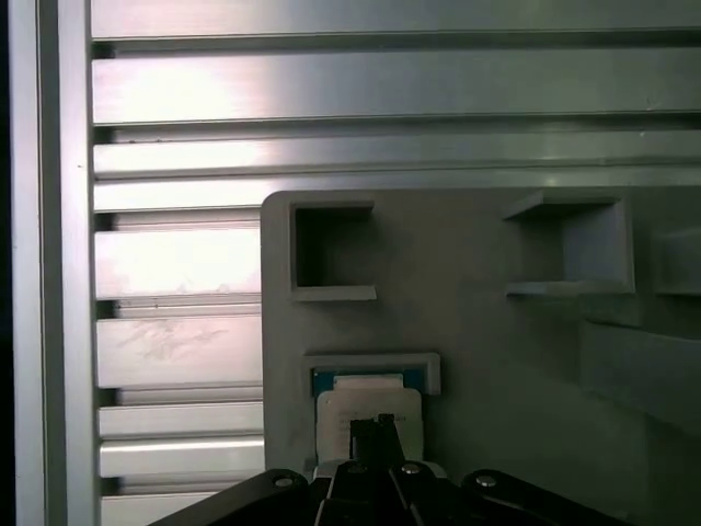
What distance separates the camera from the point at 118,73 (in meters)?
0.199

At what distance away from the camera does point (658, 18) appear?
0.205 metres

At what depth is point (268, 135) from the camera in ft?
0.660

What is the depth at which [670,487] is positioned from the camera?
0.633ft

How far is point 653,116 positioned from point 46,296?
295 millimetres

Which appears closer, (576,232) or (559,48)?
(576,232)

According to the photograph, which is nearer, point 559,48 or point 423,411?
point 423,411

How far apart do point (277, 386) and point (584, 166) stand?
174mm

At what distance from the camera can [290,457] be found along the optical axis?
18.7cm

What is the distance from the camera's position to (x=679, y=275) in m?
0.182

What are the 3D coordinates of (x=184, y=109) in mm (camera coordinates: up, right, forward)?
(73, -75, 199)

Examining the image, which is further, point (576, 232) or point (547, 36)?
point (547, 36)

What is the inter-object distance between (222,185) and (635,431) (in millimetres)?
217

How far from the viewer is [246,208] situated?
7.82 inches

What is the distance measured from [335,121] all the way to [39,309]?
0.159m

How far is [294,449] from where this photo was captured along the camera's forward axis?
18.8 cm

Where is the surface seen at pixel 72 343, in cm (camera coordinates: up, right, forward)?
(-3.4, -12.4, 19.5)

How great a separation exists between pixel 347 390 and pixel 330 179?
0.308 ft

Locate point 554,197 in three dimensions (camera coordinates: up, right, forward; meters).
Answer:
(0.025, 0.075, 0.157)

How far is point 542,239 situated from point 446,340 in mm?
63

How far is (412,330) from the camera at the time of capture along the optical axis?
191mm
